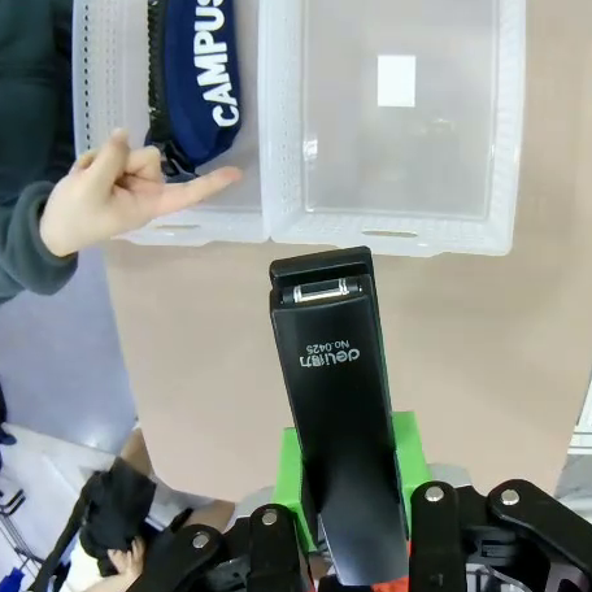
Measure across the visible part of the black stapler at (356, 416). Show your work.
Real size ≈ 2.8 cm
Endpoints: (295, 425), (391, 412)
Size in the image = √((391 − 295)² + (425 − 412)²) = 97 px
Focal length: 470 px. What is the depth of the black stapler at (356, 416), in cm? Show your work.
Depth = focal length × real size / size in the image = 470 × 2.8 / 97 = 13.6 cm
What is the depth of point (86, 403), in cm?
166.9
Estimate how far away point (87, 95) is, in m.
0.432
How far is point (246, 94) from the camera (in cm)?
43.3
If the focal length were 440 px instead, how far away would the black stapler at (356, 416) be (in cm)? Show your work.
Depth = focal length × real size / size in the image = 440 × 2.8 / 97 = 12.7 cm
